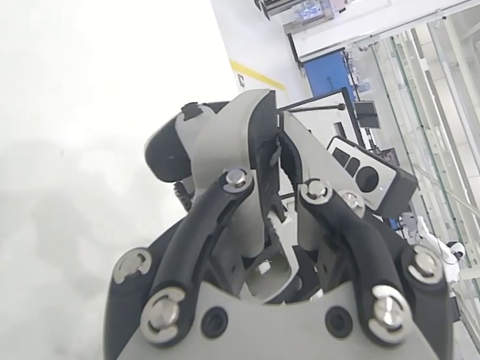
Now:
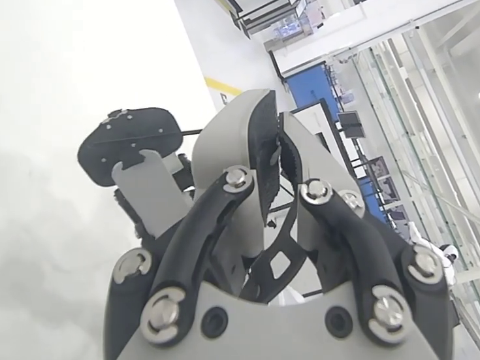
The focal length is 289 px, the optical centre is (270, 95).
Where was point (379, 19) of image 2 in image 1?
[404, 7]
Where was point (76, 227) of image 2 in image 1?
[105, 204]
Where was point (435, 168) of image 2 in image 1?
[448, 164]
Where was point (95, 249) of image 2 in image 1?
[122, 227]
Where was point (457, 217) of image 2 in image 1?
[465, 214]
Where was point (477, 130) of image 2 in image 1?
out of view
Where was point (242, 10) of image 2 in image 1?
out of view
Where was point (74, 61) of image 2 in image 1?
[105, 35]
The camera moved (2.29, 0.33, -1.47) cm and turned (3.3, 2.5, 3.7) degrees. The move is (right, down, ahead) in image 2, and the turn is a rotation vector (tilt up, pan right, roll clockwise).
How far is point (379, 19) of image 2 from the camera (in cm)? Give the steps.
Match in image 1: (404, 7)
Lens distortion: small
Without the rotation = (404, 7) rotated by (-3.3, -2.5, -3.7) degrees = (382, 19)
Disparity in x = 382 - 379 = 3 px, too small to triangulate
Estimated depth ≈ 298.5 cm
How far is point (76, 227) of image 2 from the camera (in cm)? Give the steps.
Match in image 1: (105, 204)
Lens distortion: small
Without the rotation = (105, 204) rotated by (-3.3, -2.5, -3.7) degrees = (92, 238)
Disparity in x = 92 - 76 = 16 px
Pixels from centre = 92 - 270 = -178 px
Depth = (focal length · move right - pixels from centre · move ahead) / disparity = (289 · 2.29 - (-178) · (-1.47)) / 16 = (661.81 - 261.66) / 16 = 400.15 / 16 = 25.0 cm
